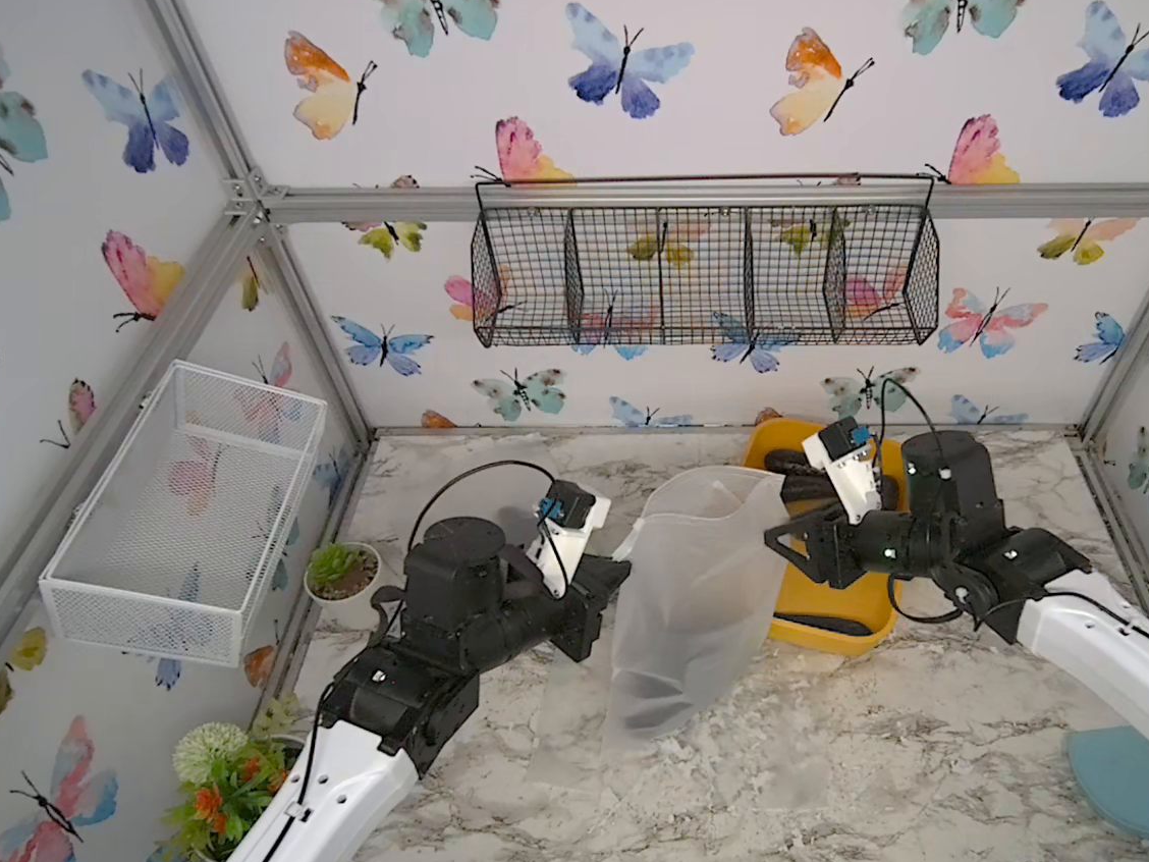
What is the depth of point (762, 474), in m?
0.81
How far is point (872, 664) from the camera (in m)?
0.97
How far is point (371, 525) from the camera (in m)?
1.11
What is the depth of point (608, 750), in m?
0.90
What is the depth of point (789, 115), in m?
0.90
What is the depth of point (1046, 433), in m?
1.24
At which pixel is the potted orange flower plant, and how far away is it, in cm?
(225, 778), 69.7 cm
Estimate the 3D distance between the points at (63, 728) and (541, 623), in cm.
47.6
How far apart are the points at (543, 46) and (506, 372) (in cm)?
47.4
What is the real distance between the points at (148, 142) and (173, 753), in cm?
62.8
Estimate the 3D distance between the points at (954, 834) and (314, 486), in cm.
100.1
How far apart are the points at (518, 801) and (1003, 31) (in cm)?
100.1
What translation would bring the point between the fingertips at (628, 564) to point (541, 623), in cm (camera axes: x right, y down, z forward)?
-6.3, 3.9, -10.1
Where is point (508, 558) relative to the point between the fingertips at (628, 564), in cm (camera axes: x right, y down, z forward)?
-7.5, -1.7, -16.2
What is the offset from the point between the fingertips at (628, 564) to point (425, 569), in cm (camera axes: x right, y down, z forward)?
-12.3, -1.3, -20.1
